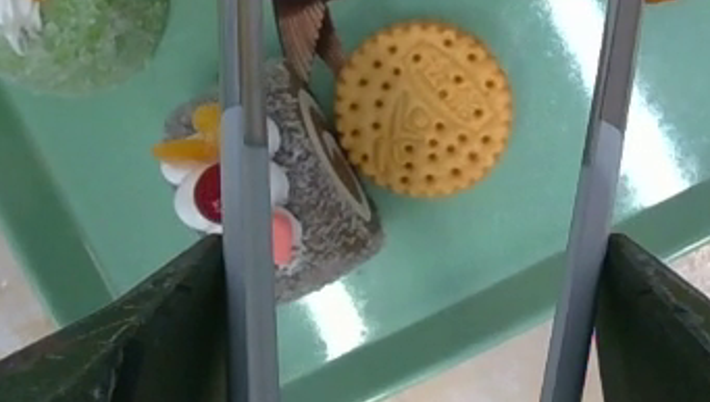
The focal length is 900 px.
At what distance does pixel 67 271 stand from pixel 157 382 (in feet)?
0.55

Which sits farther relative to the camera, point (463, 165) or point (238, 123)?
point (463, 165)

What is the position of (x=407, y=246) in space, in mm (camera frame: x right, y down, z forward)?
(15, 13, 259)

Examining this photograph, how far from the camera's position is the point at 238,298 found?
0.431 ft

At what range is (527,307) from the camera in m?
0.25

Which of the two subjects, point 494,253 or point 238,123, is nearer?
point 238,123

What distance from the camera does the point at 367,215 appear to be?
0.757 feet

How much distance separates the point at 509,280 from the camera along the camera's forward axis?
0.846ft

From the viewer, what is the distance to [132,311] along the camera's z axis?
0.361 feet

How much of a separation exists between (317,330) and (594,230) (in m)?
0.14

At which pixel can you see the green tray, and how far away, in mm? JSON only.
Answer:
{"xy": [506, 15], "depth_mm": 244}

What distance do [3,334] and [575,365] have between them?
0.20 m

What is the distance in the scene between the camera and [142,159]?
261 mm

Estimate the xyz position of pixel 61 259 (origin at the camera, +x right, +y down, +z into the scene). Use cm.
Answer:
(-8.1, 1.6, 26.1)

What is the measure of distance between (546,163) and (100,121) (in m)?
0.13

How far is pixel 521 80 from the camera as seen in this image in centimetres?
24.7

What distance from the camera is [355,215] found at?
218 mm

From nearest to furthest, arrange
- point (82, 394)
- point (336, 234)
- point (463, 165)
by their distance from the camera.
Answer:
point (82, 394) < point (336, 234) < point (463, 165)

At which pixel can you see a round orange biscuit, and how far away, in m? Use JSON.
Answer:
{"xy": [423, 109], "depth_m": 0.240}

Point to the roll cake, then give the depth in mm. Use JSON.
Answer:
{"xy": [313, 192], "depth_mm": 209}
